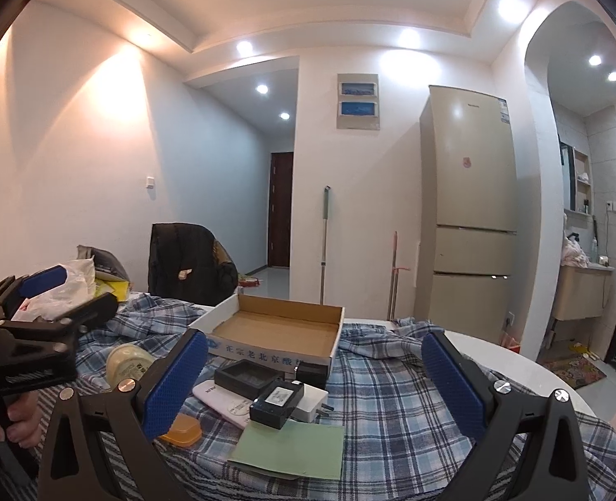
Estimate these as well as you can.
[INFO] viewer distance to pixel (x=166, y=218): 214.1cm.
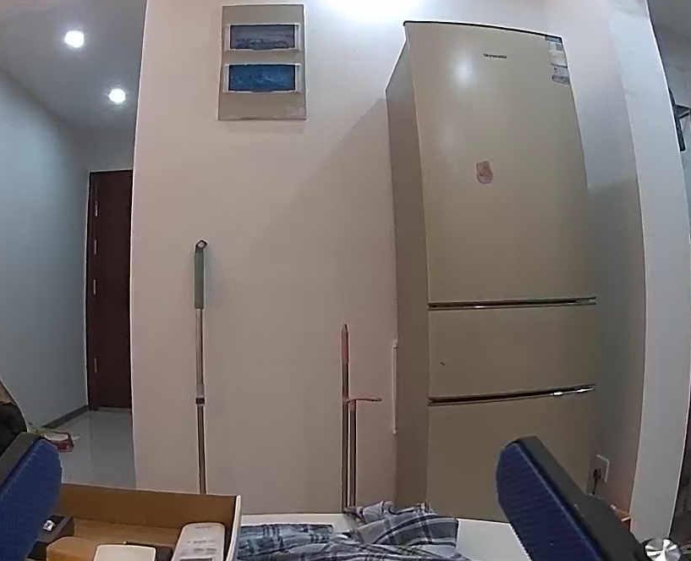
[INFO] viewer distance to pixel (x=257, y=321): 176.5cm.
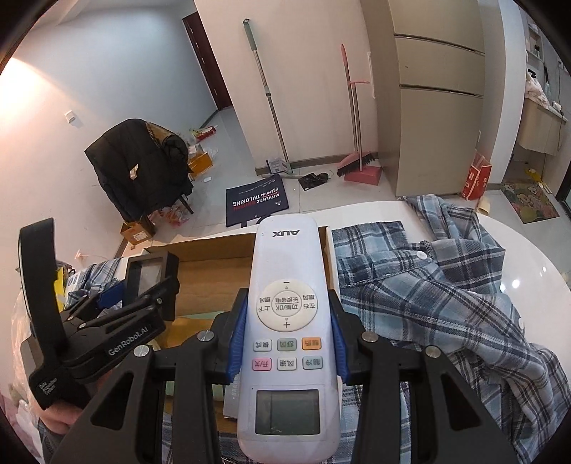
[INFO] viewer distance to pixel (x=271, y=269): 11.5cm.
